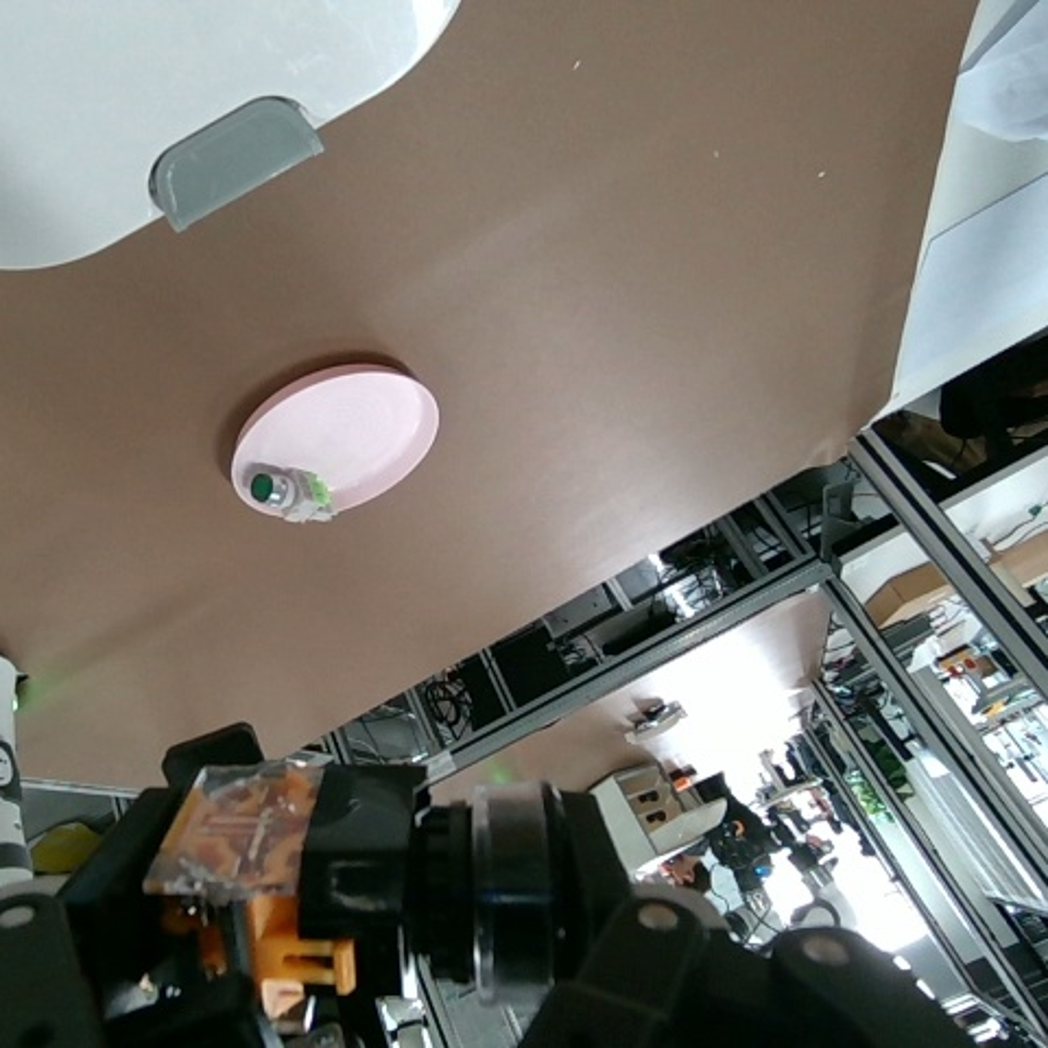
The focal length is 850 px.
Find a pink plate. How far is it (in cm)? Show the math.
Position in the image: (356, 424)
Edges: (237, 488), (428, 393)
Span in the image = √((428 - 237)² + (488 - 393)²) = 213 px
True span ≈ 17.7 cm
Distance from the camera = focal length × true span / span in the image = 850 × 17.7 / 213 = 70.6 cm
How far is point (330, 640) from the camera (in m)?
1.065
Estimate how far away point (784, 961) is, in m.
0.102
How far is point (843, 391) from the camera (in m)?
1.047
